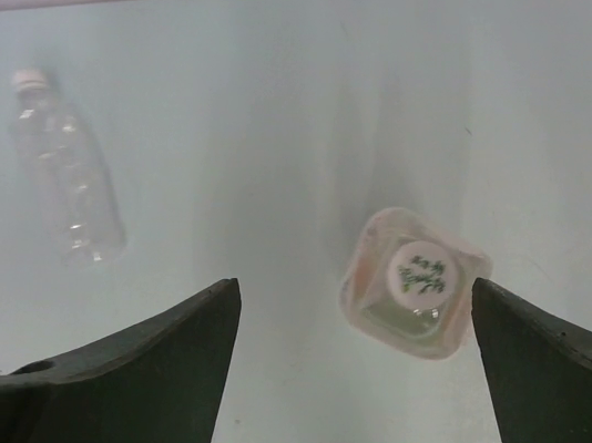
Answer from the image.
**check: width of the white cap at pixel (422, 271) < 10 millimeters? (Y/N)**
N

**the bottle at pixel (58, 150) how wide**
80 millimeters

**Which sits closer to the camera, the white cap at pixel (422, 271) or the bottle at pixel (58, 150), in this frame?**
the white cap

